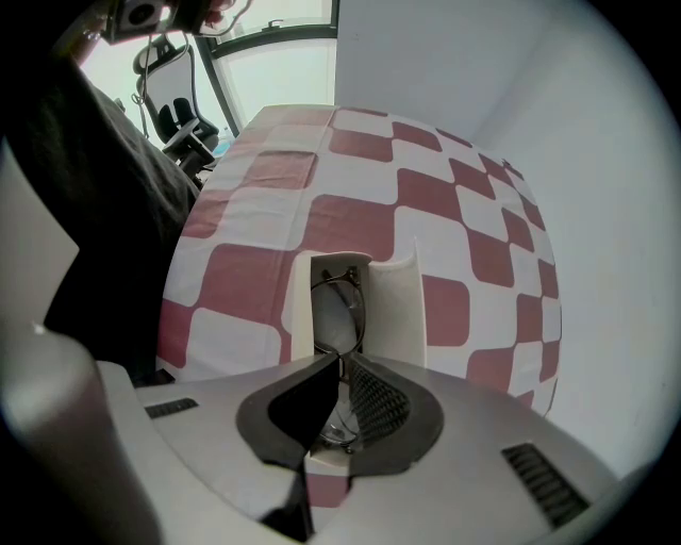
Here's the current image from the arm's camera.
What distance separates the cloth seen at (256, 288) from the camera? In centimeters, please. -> 13.0 centimeters.
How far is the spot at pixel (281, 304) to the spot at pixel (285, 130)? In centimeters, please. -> 25.0 centimeters.
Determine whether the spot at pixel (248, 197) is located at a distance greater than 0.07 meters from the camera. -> Yep.
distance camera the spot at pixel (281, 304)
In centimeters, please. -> 12.8 centimeters.
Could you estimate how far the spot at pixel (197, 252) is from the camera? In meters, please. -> 0.134 meters.
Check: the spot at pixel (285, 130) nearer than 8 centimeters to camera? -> Nope.
